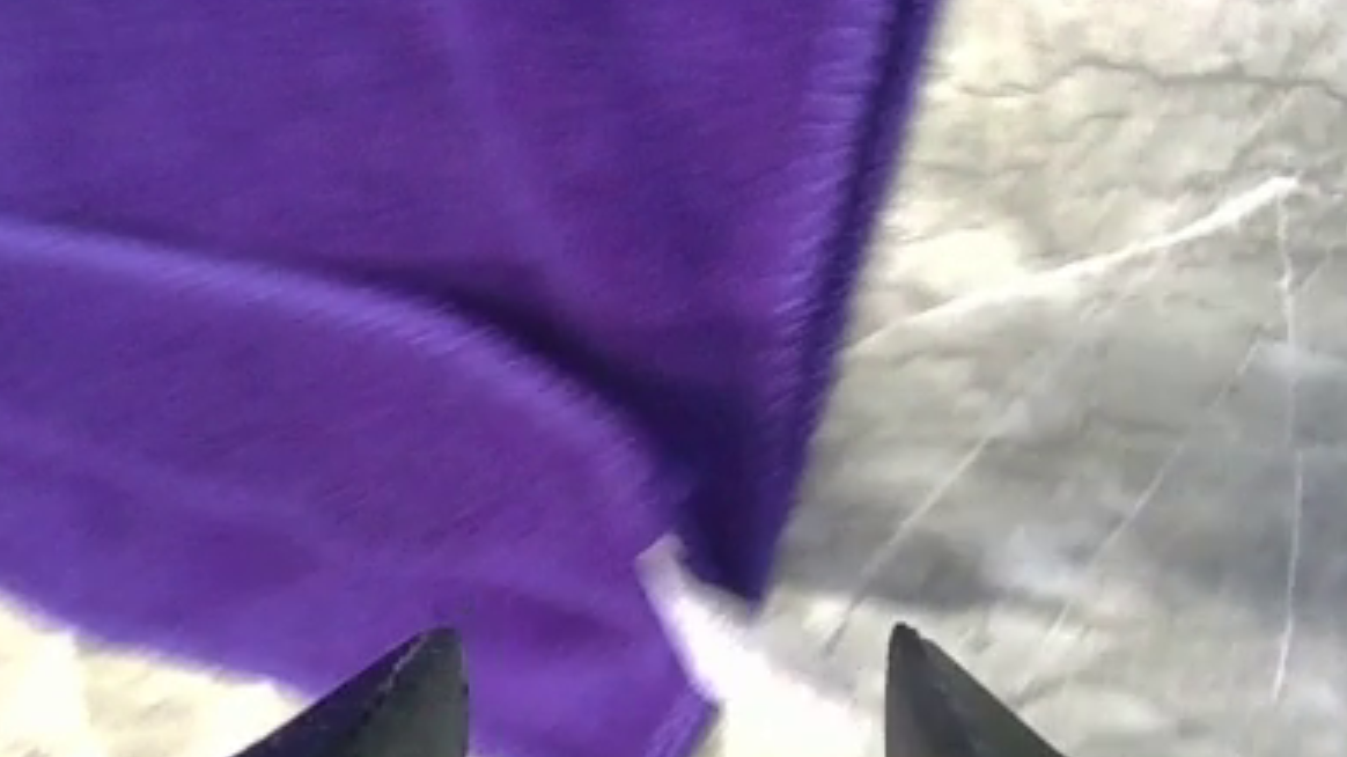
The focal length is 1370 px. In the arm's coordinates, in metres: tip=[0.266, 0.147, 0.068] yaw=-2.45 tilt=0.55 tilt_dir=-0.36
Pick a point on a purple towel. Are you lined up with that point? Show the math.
Purple towel: at (241, 164)
Where the gripper would land: (778, 509)
Offset right in the picture ≈ -0.075 m
Offset up in the picture ≈ 0.044 m
Picture right, in the arm's axes = (cos(yaw), sin(yaw)) = (cos(-2.45), sin(-2.45)) = (-0.770, -0.638)
Picture up, in the arm's axes = (-sin(yaw), cos(yaw)) = (0.638, -0.770)
Move = offset right · picture right + offset up · picture up = -0.075 · (-0.770, -0.638) + 0.044 · (0.638, -0.770) = (0.086, 0.014) m
Goal = tip + move = (0.266, 0.147) + (0.086, 0.014) = (0.352, 0.161) m
Length of the move = √(0.086² + 0.014²) = 0.087 m
Lined up (within 0.02 m)? 0.087 ≥ 0.02, so no
